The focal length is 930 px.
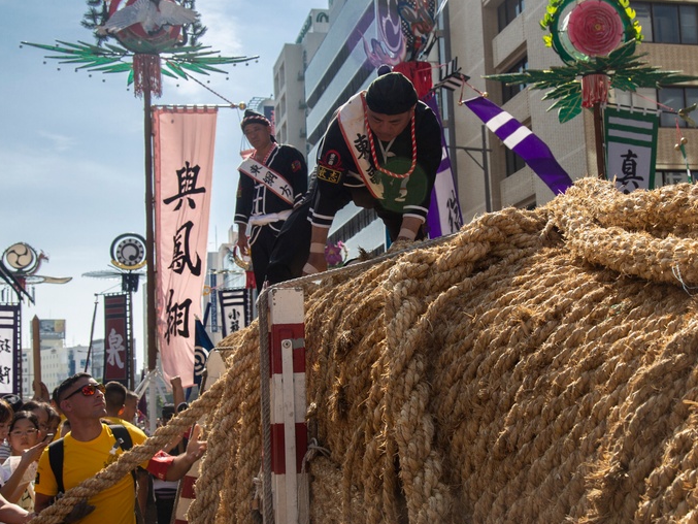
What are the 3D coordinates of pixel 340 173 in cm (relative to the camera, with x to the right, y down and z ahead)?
(-4, -39, 405)

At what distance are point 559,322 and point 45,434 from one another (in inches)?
273

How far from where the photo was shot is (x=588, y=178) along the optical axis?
94.3 inches

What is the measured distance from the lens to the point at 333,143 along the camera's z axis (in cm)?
399

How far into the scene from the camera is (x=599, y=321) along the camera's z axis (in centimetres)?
187

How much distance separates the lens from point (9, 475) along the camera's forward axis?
6.33m

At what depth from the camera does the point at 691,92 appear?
21438 mm

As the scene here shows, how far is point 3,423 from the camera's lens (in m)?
7.00

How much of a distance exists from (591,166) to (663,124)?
124 inches

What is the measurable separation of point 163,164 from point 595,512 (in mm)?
13698

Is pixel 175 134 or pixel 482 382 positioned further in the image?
pixel 175 134

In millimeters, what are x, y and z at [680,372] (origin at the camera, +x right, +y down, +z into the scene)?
(572, 191, 1569)

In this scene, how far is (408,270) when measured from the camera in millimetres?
2352

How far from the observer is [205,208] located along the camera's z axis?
575 inches

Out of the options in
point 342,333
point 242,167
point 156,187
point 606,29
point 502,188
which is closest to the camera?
point 342,333

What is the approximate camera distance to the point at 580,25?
38.0 ft

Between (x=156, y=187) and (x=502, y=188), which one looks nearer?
(x=156, y=187)

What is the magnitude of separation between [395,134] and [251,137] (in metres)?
3.01

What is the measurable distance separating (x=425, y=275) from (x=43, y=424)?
21.4ft

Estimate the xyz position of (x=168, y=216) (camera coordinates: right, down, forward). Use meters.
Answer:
(-2.77, -0.71, 14.47)

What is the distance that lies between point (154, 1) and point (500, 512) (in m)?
17.7

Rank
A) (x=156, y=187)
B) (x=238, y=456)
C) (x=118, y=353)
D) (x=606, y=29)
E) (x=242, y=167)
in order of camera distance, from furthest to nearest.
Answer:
(x=118, y=353), (x=156, y=187), (x=606, y=29), (x=242, y=167), (x=238, y=456)

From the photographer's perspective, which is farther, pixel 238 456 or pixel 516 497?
pixel 238 456
